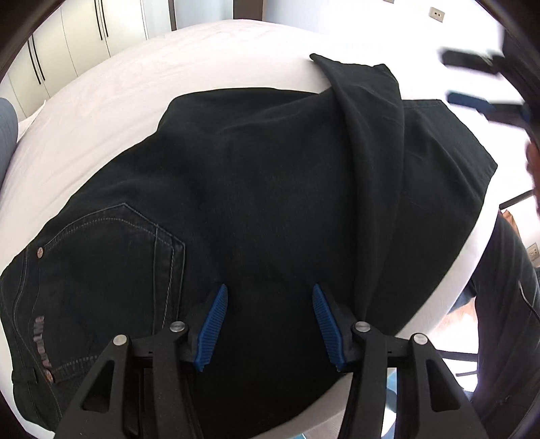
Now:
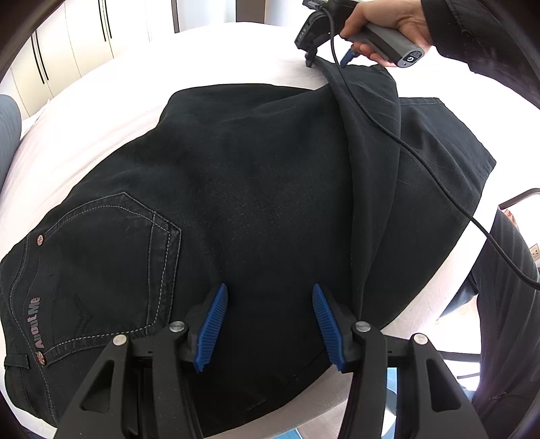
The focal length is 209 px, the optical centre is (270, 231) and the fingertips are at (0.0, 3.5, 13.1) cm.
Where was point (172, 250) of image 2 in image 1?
[177, 266]
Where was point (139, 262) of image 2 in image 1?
[143, 278]
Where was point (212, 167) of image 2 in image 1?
[214, 178]
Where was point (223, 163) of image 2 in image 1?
[225, 174]
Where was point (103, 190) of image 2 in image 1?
[101, 202]
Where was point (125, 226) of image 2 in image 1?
[127, 241]
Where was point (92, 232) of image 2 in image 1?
[91, 244]
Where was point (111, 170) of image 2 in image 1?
[109, 179]
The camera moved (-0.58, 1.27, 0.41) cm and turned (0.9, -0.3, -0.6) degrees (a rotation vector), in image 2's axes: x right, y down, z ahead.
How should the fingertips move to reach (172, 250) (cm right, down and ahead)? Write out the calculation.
Match in image 1: (177, 266)
Lens distortion: too large to triangulate
Depth by eye ~ 14.0 cm
Right of the camera ~ -7.1 cm
Down from the camera ~ 1.4 cm
Offset = (right, down, depth) - fingertips = (-7.1, 1.4, 14.0) - (0.0, 3.5, 13.1) = (-7.1, -2.1, 0.9) cm
Between the fingers? no
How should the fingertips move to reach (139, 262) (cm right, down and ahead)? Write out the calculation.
Match in image 1: (143, 278)
Lens distortion: too large to triangulate
Depth by eye ~ 13.7 cm
Right of the camera ~ -10.0 cm
Down from the camera ~ 2.4 cm
Offset = (right, down, depth) - fingertips = (-10.0, 2.4, 13.7) - (0.0, 3.5, 13.1) = (-10.0, -1.1, 0.6) cm
Between the fingers? no
